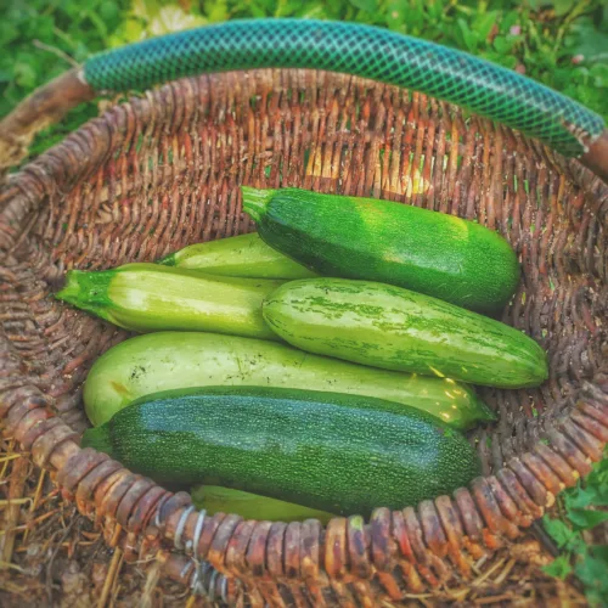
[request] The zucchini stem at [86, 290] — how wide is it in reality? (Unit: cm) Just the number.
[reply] 2.6
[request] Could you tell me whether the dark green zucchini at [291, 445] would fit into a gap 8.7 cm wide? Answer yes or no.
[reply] Yes
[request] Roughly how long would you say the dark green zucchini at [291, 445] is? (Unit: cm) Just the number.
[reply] 22.3
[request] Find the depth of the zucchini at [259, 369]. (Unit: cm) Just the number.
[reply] 60.1
